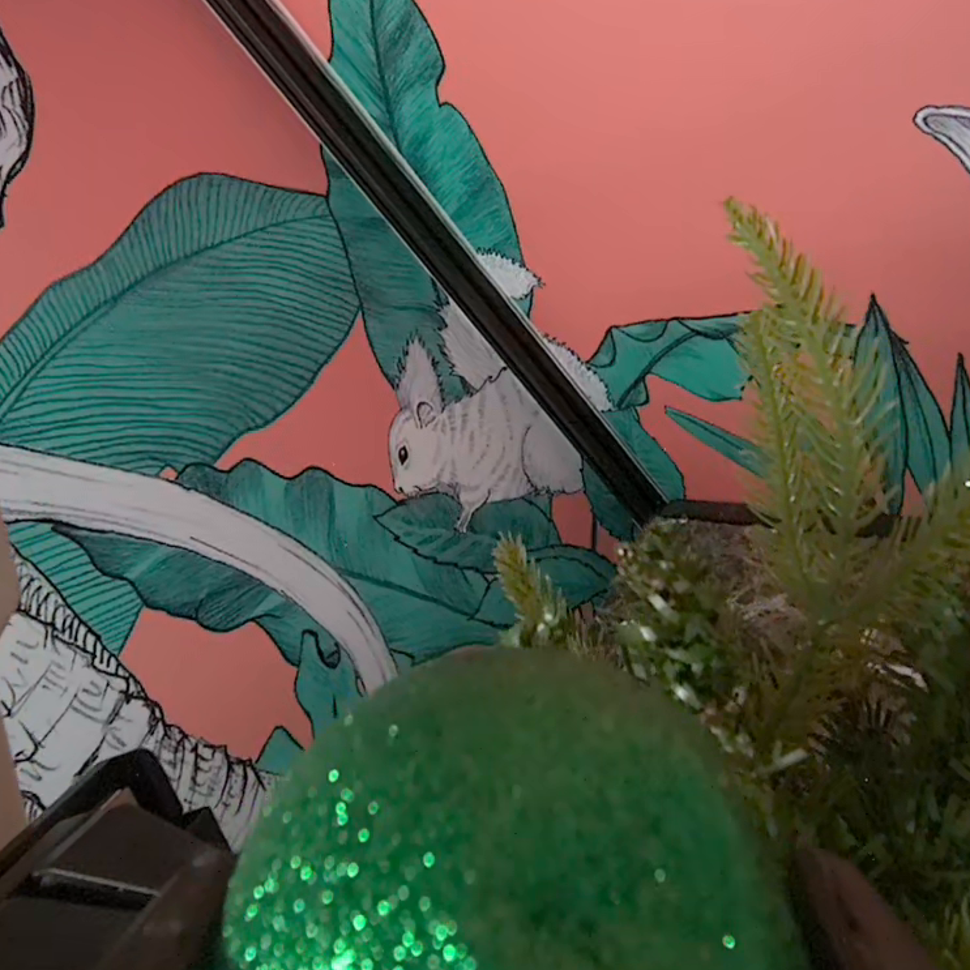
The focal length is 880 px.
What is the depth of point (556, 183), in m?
0.672
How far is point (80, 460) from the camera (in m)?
0.662
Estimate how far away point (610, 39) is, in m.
0.545
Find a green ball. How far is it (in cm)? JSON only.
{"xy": [509, 952], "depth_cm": 6.6}
